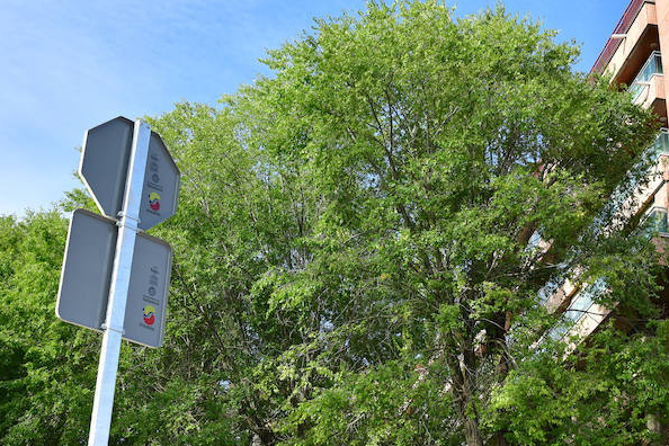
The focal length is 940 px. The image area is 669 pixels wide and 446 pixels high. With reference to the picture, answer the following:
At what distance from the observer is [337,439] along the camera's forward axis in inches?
827

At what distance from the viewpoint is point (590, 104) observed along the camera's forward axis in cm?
2251

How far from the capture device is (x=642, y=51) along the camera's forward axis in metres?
30.7

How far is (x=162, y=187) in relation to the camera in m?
5.91

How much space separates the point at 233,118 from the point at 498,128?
359 inches

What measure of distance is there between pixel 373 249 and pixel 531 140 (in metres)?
4.89

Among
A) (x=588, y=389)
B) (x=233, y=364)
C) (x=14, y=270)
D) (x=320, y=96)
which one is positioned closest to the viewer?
(x=588, y=389)

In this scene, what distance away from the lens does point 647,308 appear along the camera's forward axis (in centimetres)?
2034

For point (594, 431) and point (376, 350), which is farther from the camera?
point (376, 350)

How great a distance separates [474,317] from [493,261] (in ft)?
6.08

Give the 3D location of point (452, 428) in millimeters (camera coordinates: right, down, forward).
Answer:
(2556, 4474, 20260)

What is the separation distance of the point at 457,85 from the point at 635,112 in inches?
222

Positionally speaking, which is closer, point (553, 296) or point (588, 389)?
point (588, 389)

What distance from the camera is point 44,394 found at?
85.6ft

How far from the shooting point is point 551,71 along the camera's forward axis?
2301cm

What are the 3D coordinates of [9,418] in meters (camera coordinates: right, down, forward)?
(-8.75, 5.39, 27.55)

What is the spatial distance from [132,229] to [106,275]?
0.31 m

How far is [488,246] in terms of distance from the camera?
19097 mm

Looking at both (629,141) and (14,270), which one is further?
(14,270)

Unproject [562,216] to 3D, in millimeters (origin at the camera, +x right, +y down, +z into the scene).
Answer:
(4829, -143, 19563)

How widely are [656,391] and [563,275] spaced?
4.35 meters

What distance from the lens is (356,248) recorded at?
21033 millimetres

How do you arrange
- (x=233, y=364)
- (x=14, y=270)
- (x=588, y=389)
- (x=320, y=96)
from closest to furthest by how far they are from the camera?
(x=588, y=389)
(x=320, y=96)
(x=233, y=364)
(x=14, y=270)
